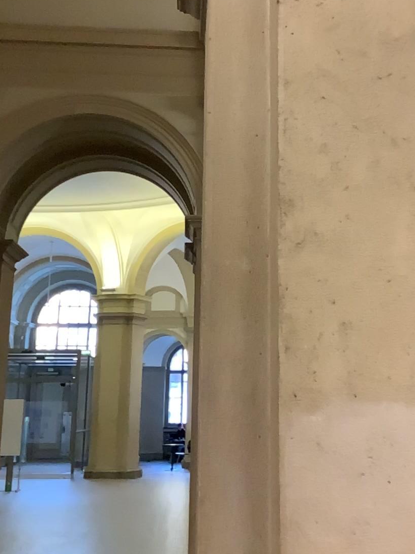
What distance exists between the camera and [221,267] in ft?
7.11

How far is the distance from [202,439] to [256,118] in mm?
882

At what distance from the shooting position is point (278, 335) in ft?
6.70

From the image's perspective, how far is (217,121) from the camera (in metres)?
2.23

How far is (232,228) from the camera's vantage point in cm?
219

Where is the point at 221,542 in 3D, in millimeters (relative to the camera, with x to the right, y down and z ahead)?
(36, 649, 2057)

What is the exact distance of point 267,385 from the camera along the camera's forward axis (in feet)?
7.01

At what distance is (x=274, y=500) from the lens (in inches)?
80.5

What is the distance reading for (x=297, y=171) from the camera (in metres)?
2.04

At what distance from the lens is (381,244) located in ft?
6.60

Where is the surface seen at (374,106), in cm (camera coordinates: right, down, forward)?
(43, -44, 206)

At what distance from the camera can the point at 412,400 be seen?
1945 millimetres

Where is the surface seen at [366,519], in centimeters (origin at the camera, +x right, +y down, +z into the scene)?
(37, 56, 190)
